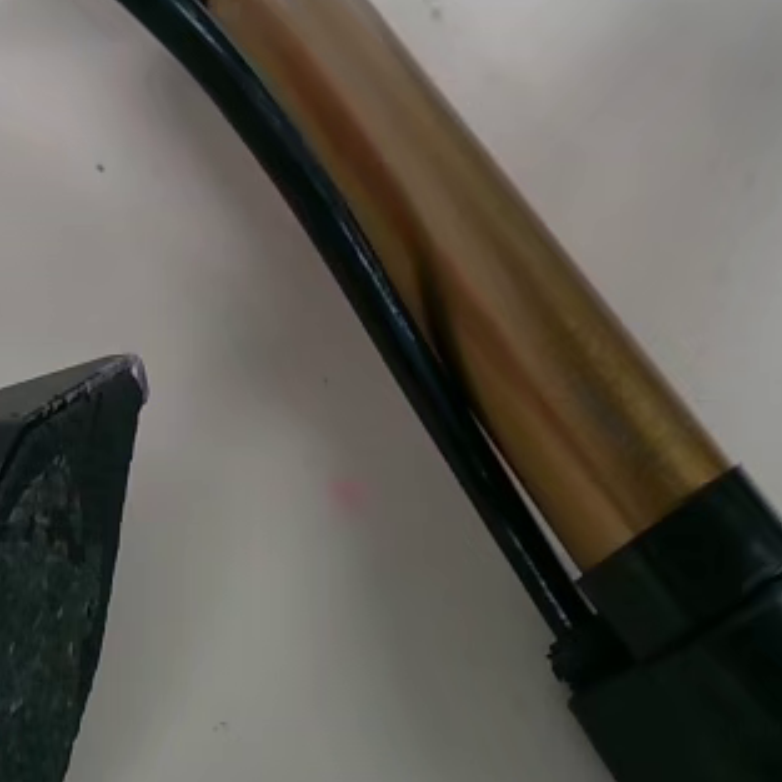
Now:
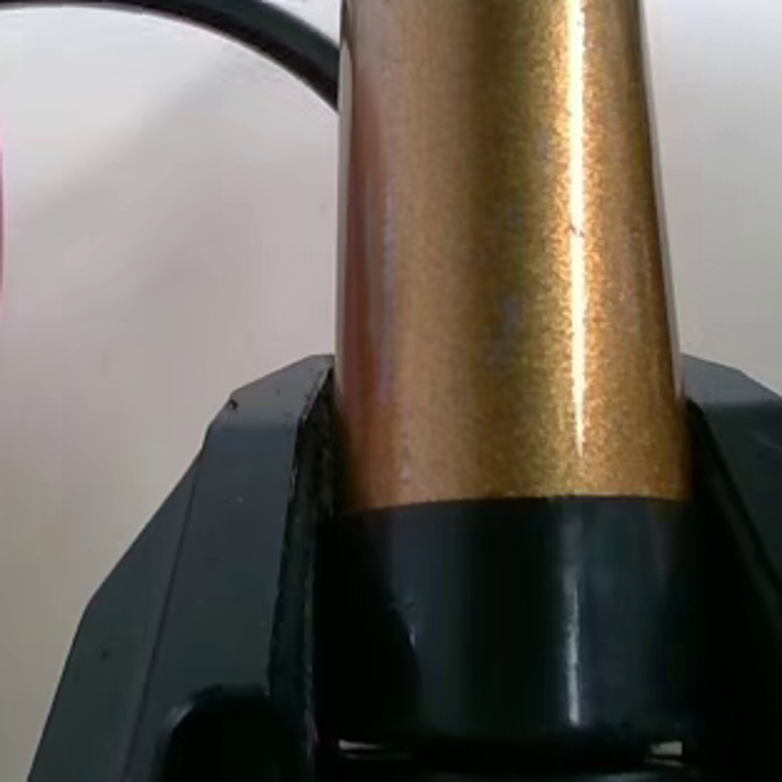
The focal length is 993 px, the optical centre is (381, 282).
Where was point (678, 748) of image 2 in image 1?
on the gripper
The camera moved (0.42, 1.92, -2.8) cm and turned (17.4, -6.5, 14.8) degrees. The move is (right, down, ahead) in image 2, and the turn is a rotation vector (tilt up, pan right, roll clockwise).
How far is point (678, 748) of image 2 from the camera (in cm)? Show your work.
Match in image 1: it moves with the camera, so can't triangulate
Depth by eye ~ 6.5 cm
